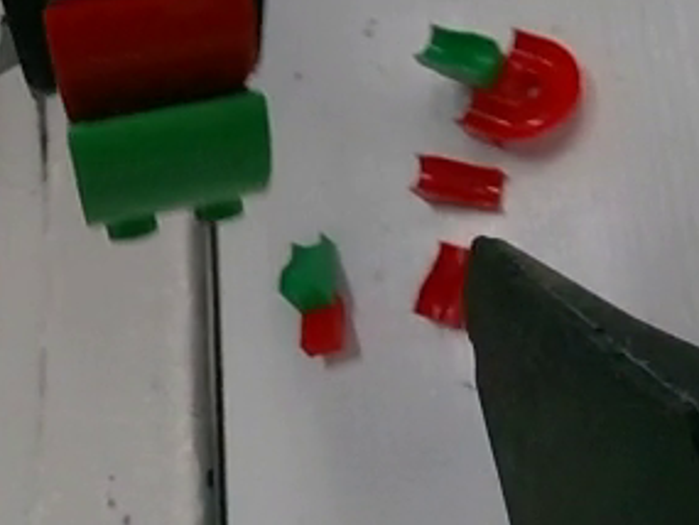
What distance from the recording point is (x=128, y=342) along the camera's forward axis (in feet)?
1.48

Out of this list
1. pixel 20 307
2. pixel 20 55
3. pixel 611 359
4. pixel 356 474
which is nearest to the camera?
pixel 611 359

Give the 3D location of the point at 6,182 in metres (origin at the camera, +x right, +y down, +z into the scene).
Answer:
(-0.190, -0.043, 0.514)

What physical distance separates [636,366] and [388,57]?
347 mm

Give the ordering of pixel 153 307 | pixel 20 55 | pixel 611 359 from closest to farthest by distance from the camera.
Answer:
pixel 611 359
pixel 20 55
pixel 153 307

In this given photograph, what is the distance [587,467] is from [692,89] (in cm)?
30.2

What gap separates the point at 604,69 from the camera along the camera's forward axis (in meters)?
0.39

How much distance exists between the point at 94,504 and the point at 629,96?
0.948 ft

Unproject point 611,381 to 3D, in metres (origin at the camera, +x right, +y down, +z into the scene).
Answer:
(0.025, 0.011, 0.098)

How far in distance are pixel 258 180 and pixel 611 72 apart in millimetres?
267

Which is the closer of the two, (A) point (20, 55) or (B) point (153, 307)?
(A) point (20, 55)

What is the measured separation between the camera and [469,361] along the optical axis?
39.1cm

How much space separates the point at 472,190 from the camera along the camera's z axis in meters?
0.39

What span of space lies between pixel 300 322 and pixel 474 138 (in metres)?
0.10

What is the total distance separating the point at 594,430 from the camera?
0.339ft

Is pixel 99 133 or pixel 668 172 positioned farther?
pixel 668 172

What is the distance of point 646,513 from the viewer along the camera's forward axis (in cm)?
9.2

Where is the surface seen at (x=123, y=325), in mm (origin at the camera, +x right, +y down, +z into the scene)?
(-107, 30, 455)

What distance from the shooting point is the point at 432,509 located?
38.6 cm

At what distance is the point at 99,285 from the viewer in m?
0.46

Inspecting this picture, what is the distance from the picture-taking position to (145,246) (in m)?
0.46

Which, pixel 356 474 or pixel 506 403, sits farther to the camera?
pixel 356 474

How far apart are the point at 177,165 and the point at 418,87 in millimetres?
285
